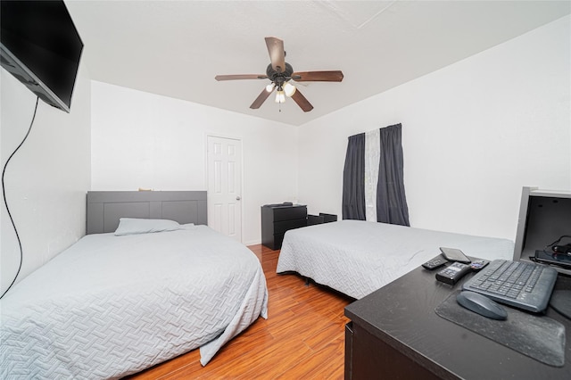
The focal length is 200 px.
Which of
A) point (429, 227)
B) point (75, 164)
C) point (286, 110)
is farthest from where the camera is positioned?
point (286, 110)

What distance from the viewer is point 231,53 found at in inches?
81.1

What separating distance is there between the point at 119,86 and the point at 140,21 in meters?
1.49

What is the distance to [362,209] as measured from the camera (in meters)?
3.18

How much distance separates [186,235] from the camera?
2.18 m

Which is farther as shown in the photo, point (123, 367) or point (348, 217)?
point (348, 217)

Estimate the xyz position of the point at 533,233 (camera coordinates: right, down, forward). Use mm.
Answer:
(1344, 235, 1097)

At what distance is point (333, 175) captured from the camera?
12.4ft

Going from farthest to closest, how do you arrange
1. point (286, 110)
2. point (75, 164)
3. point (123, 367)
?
point (286, 110) > point (75, 164) > point (123, 367)

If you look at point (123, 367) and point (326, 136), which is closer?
point (123, 367)

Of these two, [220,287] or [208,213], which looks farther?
[208,213]

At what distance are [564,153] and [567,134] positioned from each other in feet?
0.53

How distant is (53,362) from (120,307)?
0.31 metres

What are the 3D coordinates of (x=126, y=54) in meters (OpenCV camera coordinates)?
(-1.67, -1.42, 2.12)

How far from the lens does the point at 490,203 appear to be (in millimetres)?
2072

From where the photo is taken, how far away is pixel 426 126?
2533mm

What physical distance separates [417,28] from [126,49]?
2.78 m

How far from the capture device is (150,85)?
8.95ft

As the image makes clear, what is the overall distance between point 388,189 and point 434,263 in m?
2.13

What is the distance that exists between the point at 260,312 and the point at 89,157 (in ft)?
9.31

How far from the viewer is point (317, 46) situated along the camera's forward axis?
1980mm

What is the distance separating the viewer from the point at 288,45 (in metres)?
1.96

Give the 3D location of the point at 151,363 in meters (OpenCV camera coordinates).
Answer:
(-0.81, 1.04, 1.21)
